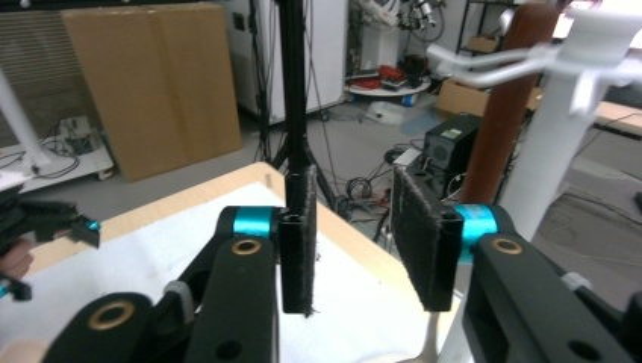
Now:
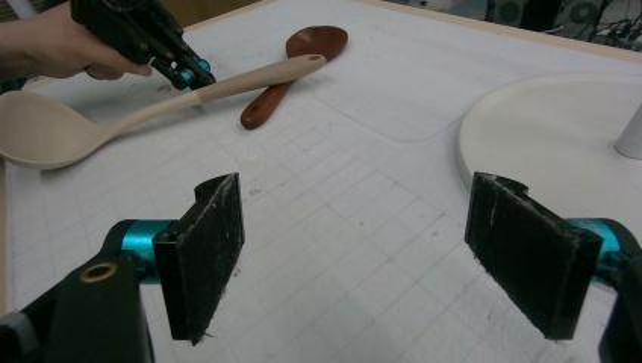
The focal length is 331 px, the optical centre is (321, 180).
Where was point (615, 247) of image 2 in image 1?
on the gripper
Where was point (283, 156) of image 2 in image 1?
out of view
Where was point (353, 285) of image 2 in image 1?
out of view
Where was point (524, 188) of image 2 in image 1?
on the gripper
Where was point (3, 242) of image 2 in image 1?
out of view
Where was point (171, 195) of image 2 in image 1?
out of view
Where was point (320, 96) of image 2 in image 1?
hidden
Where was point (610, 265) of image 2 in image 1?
on the gripper
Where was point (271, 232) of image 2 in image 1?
out of view
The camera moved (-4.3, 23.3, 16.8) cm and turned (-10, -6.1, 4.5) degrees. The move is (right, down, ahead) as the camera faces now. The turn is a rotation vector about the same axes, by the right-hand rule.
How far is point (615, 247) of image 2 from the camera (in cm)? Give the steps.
In image 1: it moves with the camera, so can't triangulate
Estimated depth: about 6.8 cm
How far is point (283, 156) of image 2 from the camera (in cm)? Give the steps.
In image 1: out of view, so can't triangulate
Estimated depth: about 26.9 cm
